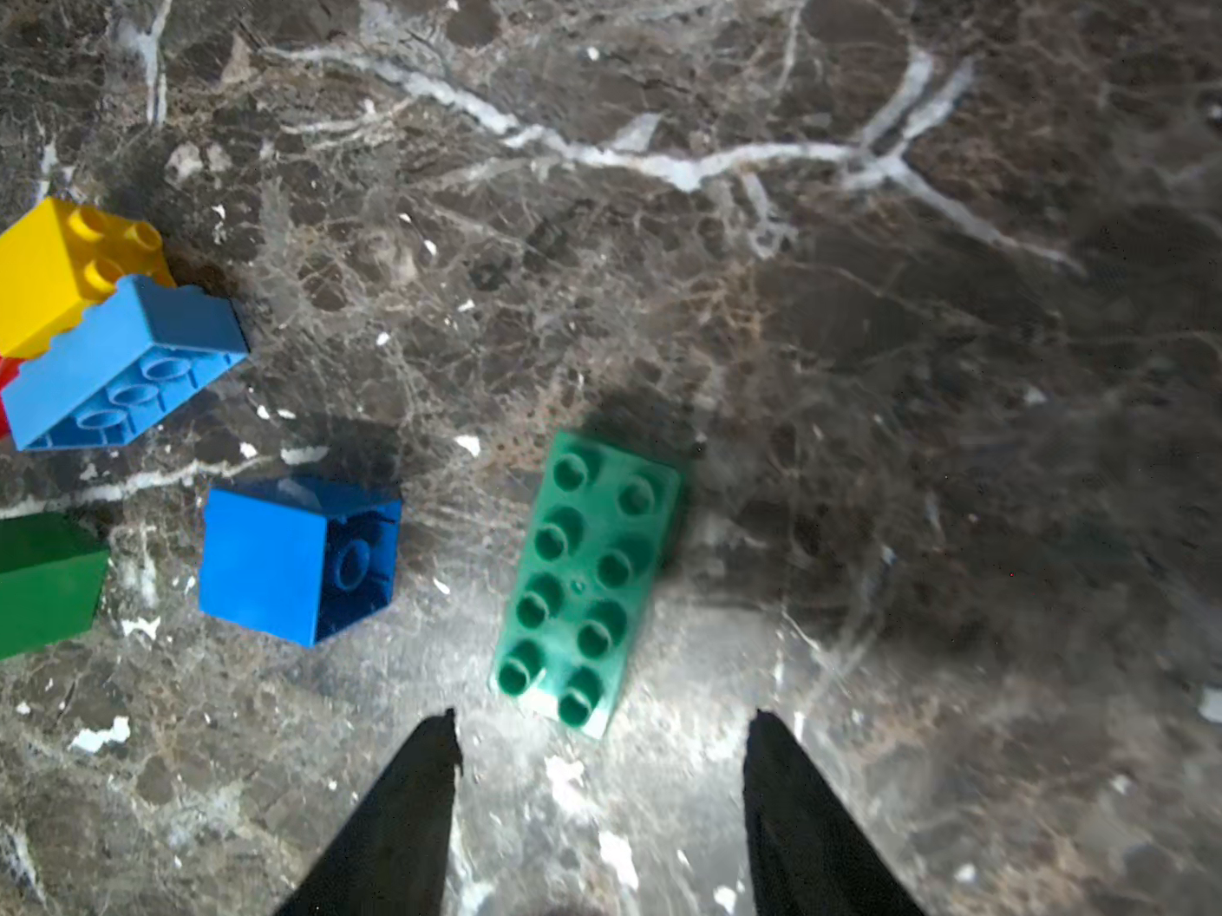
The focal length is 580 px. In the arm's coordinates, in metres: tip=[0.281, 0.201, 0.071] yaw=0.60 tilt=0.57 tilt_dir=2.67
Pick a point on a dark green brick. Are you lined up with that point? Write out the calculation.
Dark green brick: at (586, 577)
Spot straight below the gripper: (662, 625)
Offset right in the picture ≈ -0.014 m
Offset up in the picture ≈ 0.015 m
Picture right, in the arm's axes = (cos(yaw), sin(yaw)) = (cos(0.60), sin(0.60)) = (0.825, 0.565)
Picture up, in the arm's axes = (-sin(yaw), cos(yaw)) = (-0.565, 0.825)
Move = offset right * picture right + offset up * picture up = -0.014 * (0.825, 0.565) + 0.015 * (-0.565, 0.825) = (-0.020, 0.004) m
Target = tip + move = (0.281, 0.201) + (-0.020, 0.004) = (0.261, 0.205) m
Distance to move = sqrt((-0.020)^2 + 0.004^2) = 0.02040 m
Lined up (within 0.02 m)? 0.02040 >= 0.02, so no
